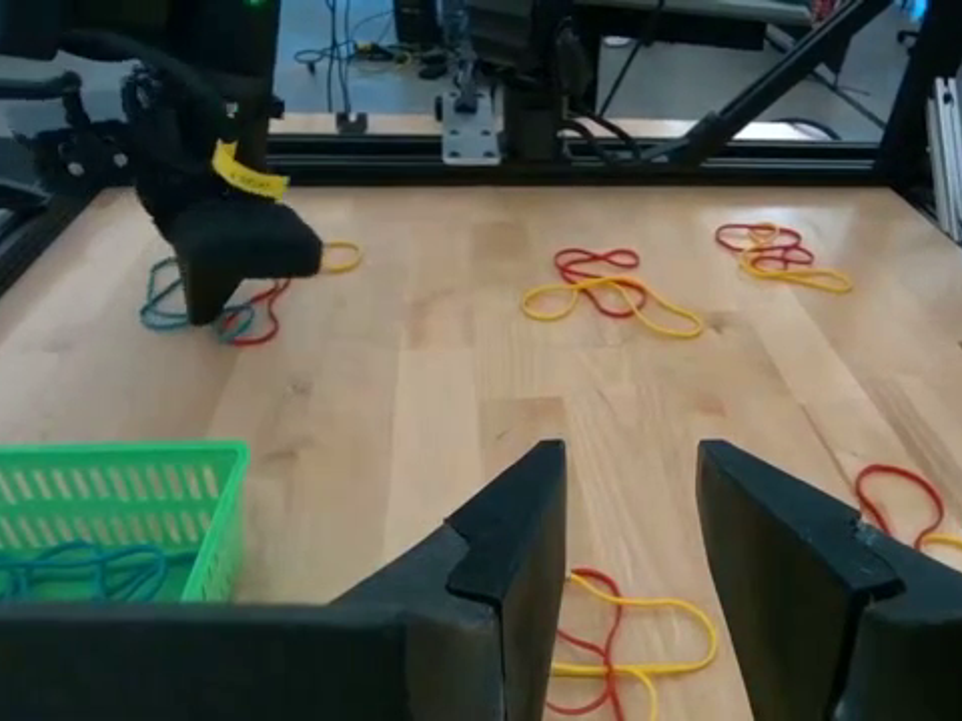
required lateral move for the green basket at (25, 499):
left
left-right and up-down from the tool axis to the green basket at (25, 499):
9 in left and 3 in down
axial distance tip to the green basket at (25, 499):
5 in
